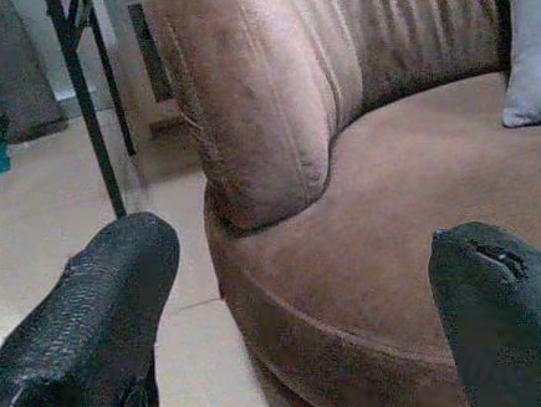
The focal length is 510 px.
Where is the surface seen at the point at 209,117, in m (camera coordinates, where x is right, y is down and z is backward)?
(-0.056, -0.080, -0.469)

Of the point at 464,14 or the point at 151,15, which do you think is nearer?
the point at 151,15

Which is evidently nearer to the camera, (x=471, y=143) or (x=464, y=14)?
(x=471, y=143)

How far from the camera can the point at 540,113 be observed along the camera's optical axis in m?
0.56

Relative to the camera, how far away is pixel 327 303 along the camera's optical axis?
45.5 cm

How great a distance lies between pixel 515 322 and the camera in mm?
71

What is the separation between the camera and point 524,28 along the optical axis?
23.08 inches

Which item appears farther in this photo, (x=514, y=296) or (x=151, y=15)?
(x=151, y=15)

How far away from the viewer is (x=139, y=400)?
0.266ft

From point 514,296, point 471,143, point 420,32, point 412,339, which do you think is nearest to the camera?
point 514,296

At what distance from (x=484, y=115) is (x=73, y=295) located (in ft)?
2.09

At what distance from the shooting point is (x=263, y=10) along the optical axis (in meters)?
0.49

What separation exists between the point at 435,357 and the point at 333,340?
0.289 feet

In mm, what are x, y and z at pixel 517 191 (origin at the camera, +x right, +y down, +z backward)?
(231, -12, -475)

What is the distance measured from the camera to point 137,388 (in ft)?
0.26

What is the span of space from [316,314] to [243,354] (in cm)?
44.9

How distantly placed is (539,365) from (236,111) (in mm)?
419

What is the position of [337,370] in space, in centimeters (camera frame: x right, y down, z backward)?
(6.2, 15.2, -46.3)

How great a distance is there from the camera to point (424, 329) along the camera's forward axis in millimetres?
406

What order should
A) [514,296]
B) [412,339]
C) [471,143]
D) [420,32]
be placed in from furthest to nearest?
[420,32] → [471,143] → [412,339] → [514,296]

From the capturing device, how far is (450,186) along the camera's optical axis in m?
0.51

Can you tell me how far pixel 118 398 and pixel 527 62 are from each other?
2.004 feet

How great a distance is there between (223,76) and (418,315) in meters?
0.27
